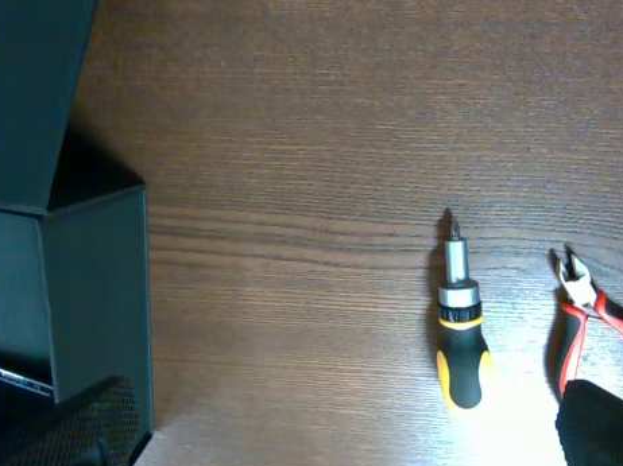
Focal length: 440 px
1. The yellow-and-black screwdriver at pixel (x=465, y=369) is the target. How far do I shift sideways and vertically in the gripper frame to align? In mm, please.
65 mm to the right; 95 mm down.
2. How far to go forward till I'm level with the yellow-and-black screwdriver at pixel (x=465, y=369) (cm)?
11.9 cm.
